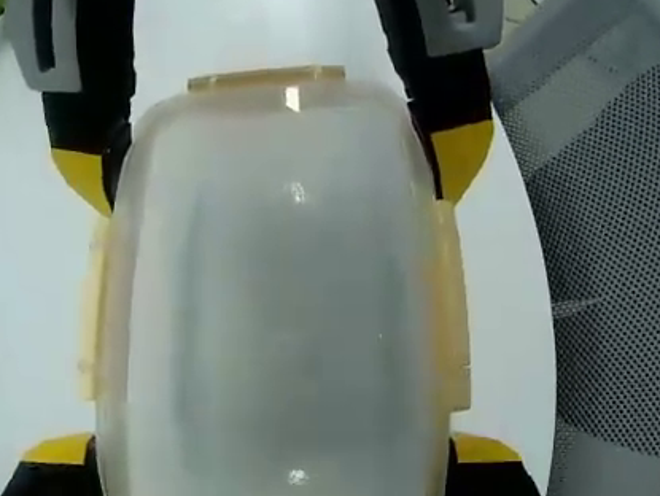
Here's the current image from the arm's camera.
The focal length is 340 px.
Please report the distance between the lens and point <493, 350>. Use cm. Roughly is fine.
Approx. 15 cm.
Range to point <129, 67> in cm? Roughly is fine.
Approx. 8 cm.
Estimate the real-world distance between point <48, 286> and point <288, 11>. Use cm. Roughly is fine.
Approx. 29 cm.
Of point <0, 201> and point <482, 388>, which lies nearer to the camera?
Point <482, 388>.
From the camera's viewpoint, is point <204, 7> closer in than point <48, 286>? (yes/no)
No.
